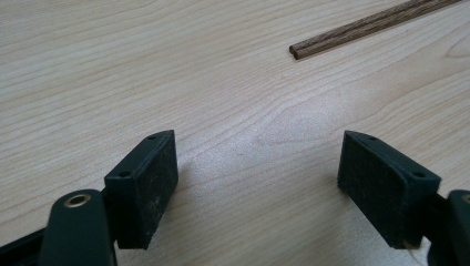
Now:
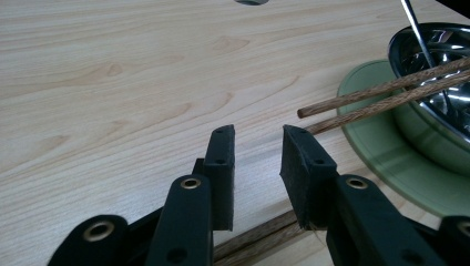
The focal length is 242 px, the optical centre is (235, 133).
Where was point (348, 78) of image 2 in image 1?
out of view
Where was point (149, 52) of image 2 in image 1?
out of view
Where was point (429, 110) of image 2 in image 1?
out of view
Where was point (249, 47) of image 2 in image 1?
out of view
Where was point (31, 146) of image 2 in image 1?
out of view
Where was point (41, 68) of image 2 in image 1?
out of view
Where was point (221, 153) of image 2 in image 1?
on the gripper
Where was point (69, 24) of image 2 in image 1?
out of view
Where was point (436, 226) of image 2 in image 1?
out of view
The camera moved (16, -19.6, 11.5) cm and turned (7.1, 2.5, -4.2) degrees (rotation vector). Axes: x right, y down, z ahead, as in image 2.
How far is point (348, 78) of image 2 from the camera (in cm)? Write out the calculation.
In image 1: out of view, so can't triangulate
Estimated depth ≈ 21.3 cm
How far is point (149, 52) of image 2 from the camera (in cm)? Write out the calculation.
In image 1: out of view, so can't triangulate
Estimated depth ≈ 21.7 cm
